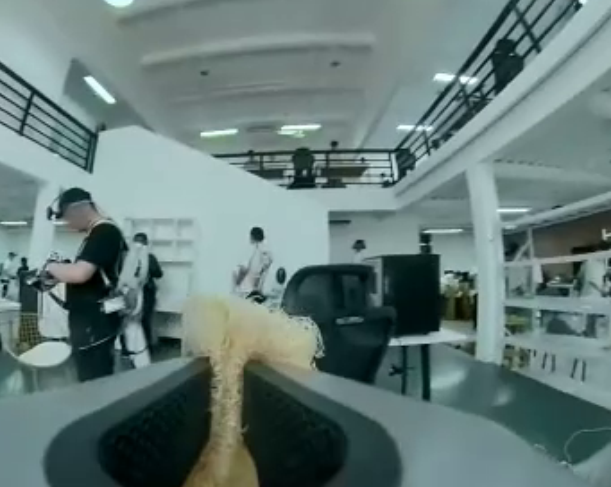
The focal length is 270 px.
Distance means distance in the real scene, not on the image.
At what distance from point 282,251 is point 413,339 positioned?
7.984 feet

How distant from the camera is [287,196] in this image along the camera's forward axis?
3.887m

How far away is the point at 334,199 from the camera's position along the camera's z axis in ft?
17.646

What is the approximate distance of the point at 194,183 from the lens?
3.605m

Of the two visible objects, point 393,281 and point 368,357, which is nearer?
point 368,357

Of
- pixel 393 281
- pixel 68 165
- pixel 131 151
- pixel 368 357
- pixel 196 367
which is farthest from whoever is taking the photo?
pixel 131 151

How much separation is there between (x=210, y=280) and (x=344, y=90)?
582.0 cm

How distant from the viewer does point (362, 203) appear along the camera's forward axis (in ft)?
17.938

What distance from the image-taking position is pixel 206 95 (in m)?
5.786

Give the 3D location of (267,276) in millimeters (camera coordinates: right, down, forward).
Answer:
(-488, 445, 3566)

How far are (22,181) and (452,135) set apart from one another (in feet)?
21.397

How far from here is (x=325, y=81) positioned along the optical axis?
19.939 ft

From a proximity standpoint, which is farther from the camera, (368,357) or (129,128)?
(129,128)

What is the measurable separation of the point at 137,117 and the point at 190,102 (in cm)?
153.0

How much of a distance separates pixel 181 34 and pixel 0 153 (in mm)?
4215

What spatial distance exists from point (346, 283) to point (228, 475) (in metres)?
0.726

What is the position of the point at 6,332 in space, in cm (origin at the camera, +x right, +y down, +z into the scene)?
(-334.6, 115.6, 182.7)

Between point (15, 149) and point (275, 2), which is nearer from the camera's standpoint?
point (15, 149)

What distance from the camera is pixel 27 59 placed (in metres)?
1.908

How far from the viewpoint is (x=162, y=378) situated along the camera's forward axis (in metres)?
0.076

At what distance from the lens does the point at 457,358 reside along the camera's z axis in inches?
130.85

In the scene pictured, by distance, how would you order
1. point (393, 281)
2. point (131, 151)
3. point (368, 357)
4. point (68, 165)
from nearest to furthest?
point (368, 357)
point (393, 281)
point (68, 165)
point (131, 151)

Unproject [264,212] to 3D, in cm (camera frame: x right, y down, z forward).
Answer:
(-57.2, -44.5, 377.0)
